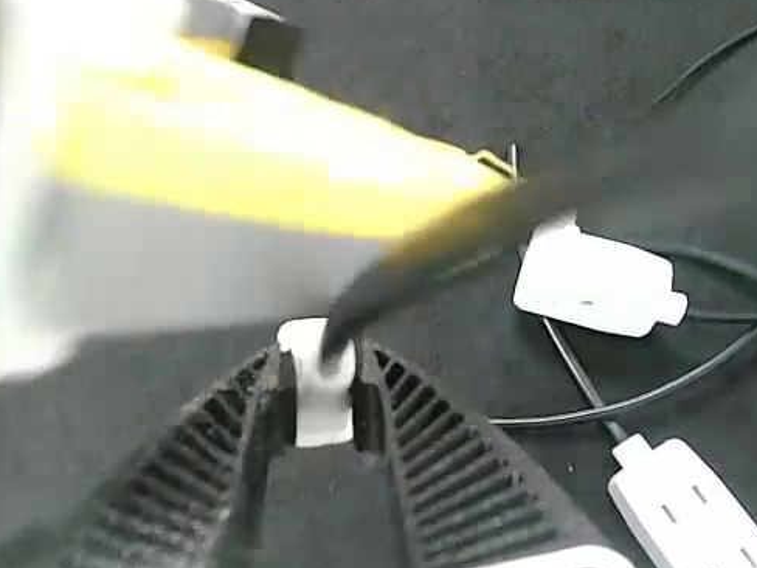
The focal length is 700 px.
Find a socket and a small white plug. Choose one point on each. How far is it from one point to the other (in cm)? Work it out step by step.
Socket: pixel (698, 523), depth ≈ 22.1 cm
Small white plug: pixel (320, 387), depth ≈ 12.8 cm
Difference in the image plane ≈ 12.6 cm
Depth difference = 22.1 − 12.8 = 9.3 cm
Total distance = √(difference in the image plane² + depth difference²) = √(12.6² + 9.3²) = 15.7 cm
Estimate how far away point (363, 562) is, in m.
0.240
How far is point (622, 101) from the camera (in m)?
0.307
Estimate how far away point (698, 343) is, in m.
0.262
